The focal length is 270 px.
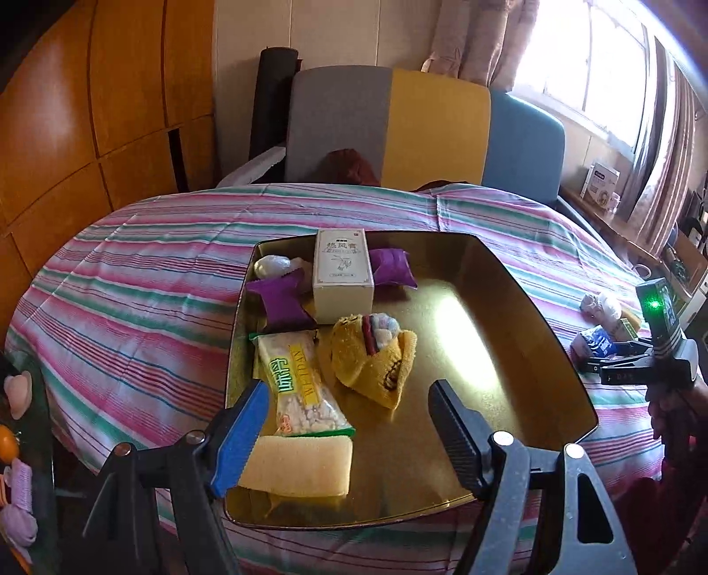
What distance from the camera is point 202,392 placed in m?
0.21

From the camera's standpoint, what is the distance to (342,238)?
281mm

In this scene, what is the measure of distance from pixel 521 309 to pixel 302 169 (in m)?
0.96

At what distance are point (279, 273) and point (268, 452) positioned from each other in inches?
7.05

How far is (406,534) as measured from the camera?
0.458 ft

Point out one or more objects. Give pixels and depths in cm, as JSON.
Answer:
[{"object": "gold box", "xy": [521, 317], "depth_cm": 24.9}, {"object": "snack packet", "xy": [300, 385], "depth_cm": 19.4}, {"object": "white carton", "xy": [343, 273], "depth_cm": 24.1}, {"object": "pale sponge", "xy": [300, 462], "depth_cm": 12.8}]

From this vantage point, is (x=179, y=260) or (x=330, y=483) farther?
(x=179, y=260)

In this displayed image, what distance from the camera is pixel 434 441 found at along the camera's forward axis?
19.2 cm

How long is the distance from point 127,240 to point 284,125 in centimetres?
83.6

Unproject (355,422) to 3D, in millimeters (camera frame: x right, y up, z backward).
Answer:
(5, -91, -203)

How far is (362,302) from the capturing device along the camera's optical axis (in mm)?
244

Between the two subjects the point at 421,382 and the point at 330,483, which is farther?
the point at 421,382

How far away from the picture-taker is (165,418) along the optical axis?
187 mm

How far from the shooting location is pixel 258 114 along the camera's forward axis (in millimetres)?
899

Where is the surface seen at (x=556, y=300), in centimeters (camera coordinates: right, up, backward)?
(32.3, 1.2, -33.4)

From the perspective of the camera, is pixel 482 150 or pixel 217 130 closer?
pixel 482 150

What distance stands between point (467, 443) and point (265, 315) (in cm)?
21.8

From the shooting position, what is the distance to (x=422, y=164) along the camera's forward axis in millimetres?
881
